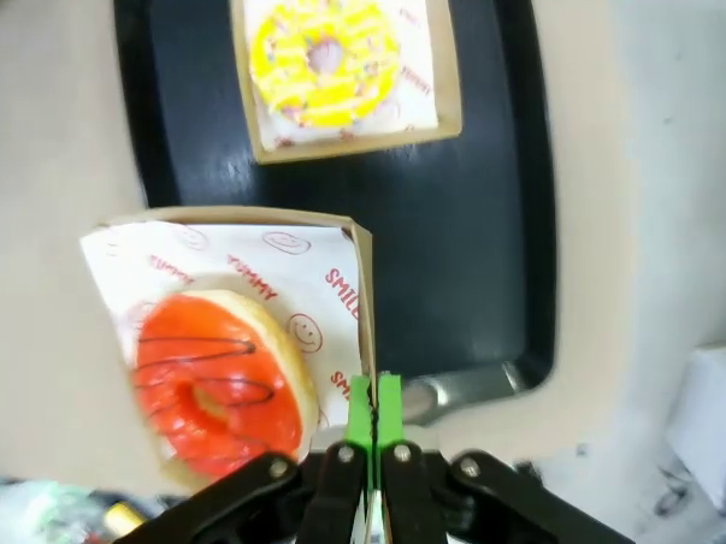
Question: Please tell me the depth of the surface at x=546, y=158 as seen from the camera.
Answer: Roughly 0.278 m

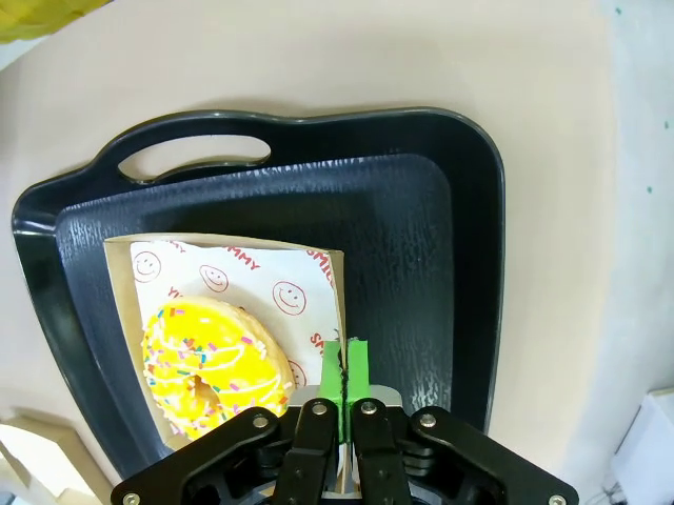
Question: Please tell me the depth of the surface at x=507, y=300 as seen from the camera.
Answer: Roughly 0.196 m

